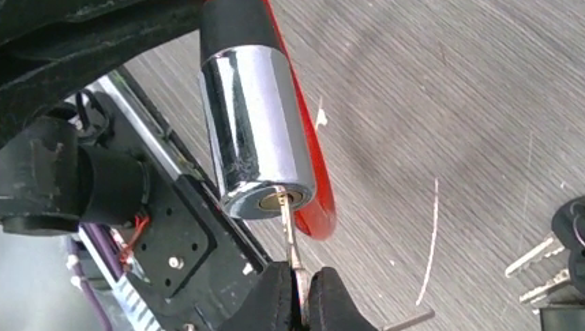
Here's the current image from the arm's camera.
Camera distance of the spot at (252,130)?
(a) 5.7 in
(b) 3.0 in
(a) 5.7 in
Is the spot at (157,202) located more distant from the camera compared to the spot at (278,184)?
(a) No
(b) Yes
(b) Yes
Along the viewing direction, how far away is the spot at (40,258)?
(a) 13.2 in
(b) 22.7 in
(b) 22.7 in
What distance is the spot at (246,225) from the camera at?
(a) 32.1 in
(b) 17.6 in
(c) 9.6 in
(b) 17.6 in
